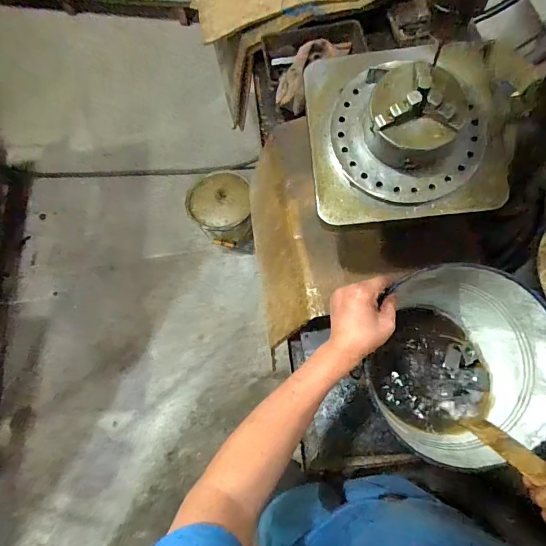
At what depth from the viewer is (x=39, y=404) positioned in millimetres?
1454

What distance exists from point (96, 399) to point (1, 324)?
0.520m

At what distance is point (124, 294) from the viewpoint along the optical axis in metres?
1.604

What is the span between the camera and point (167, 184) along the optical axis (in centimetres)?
172.4

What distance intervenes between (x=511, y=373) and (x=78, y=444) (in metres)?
1.440

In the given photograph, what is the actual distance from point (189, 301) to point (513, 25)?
1.886m

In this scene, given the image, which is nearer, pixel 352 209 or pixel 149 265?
pixel 352 209

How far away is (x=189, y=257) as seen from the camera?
1.641 m

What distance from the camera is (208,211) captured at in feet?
4.578

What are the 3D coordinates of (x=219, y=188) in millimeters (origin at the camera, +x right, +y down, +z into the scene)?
(-195, -308, 1406)

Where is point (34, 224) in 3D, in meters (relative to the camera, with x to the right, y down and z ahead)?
(-1.074, -0.220, 1.735)

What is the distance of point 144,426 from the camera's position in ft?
4.670

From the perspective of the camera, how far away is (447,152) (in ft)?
1.754

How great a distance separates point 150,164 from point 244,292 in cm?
82.9

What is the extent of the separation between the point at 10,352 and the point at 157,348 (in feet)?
1.846

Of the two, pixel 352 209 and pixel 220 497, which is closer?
pixel 220 497

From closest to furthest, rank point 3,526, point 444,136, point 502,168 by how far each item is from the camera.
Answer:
point 444,136 < point 502,168 < point 3,526

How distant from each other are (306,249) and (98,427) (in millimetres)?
1172

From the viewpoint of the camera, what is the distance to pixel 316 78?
1.918 feet

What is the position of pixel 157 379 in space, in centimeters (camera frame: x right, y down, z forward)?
(-44.6, 41.3, 148.9)

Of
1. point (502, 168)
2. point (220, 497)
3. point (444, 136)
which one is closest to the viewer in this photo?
point (220, 497)

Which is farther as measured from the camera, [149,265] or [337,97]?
[149,265]

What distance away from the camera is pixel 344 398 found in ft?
2.283
